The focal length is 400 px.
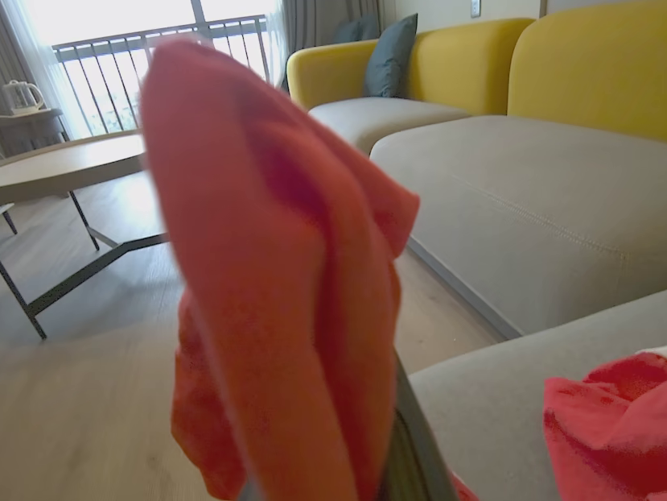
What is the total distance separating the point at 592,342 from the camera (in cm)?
37.4

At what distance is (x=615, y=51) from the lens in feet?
3.421

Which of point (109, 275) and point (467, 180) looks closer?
point (467, 180)

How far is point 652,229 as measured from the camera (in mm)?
523

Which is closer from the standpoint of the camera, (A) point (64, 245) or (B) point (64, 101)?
(A) point (64, 245)

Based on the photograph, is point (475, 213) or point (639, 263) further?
point (475, 213)

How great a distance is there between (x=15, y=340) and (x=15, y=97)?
7.367 feet

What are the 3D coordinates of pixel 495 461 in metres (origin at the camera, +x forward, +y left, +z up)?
(0.278, -0.116, -0.152)

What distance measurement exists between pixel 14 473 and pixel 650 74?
170.3 centimetres

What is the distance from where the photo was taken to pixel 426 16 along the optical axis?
8.604 feet

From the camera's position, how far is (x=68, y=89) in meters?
3.153

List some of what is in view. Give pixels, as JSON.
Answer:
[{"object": "round wooden table", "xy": [43, 168]}, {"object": "plain red garment", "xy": [284, 290]}]

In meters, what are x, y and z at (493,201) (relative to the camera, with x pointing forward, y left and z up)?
(0.742, -0.302, 0.092)

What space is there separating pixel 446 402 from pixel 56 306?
1.486 meters

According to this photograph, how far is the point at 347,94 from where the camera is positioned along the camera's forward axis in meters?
2.615

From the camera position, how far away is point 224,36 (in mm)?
3356

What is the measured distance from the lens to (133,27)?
3.174m

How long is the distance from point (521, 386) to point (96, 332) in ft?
4.054
